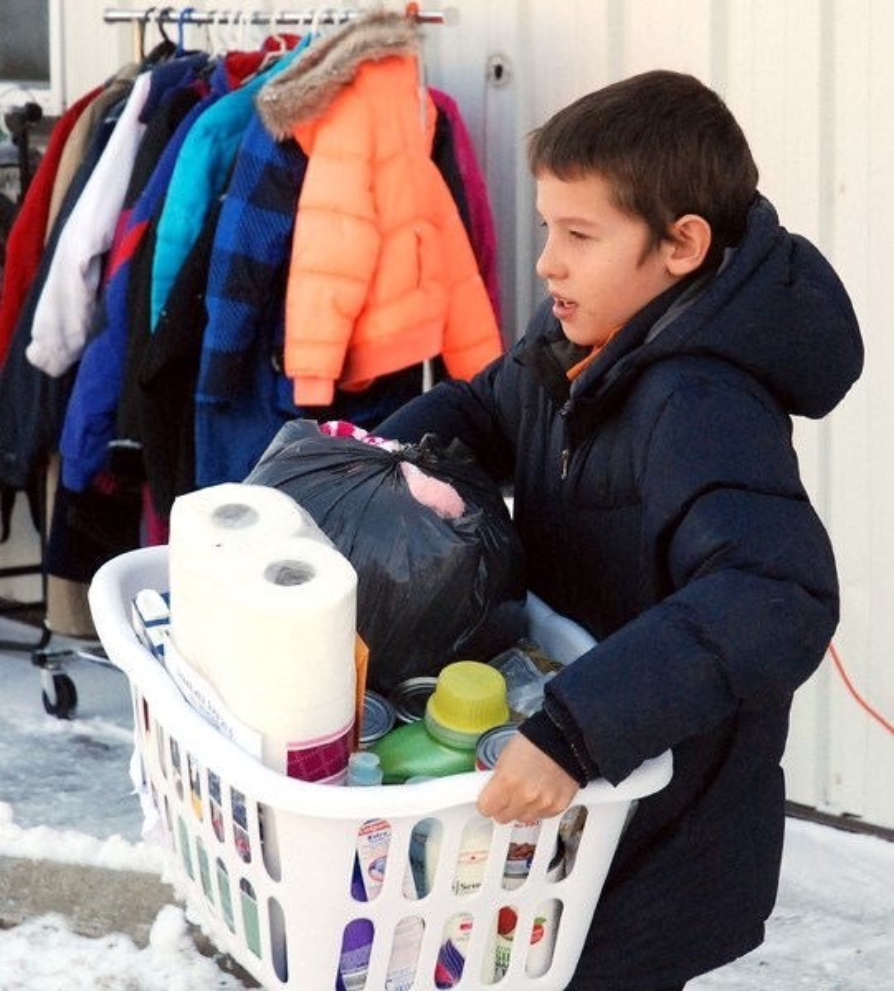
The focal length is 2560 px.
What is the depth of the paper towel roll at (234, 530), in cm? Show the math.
Opposite edges: (172, 614), (331, 543)
Actual span ≈ 16.3 cm
Span in the image = √((331 - 172)² + (614 - 543)²) = 174 px
Distance from the camera = focal length · actual span / span in the image = 2560 · 16.3 / 174 = 239.8 cm
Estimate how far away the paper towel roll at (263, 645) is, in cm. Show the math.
Opposite edges: (302, 537), (302, 781)
Actual span ≈ 21.9 cm
Span in the image = 781 - 537 = 244 px
Distance from the camera = focal length · actual span / span in the image = 2560 · 21.9 / 244 = 229.8 cm
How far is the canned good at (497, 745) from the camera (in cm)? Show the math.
Opposite edges: (512, 722), (479, 771)
Actual span ≈ 5.7 cm
Span in the image = √((512 - 479)² + (771 - 722)²) = 59 px
Distance from the camera = focal length · actual span / span in the image = 2560 · 5.7 / 59 = 247.3 cm
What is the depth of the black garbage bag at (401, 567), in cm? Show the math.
Opposite edges: (290, 421), (440, 671)
Actual span ≈ 30.4 cm
Span in the image = √((440 - 290)² + (671 - 421)²) = 292 px
Distance from the camera = focal length · actual span / span in the image = 2560 · 30.4 / 292 = 266.5 cm
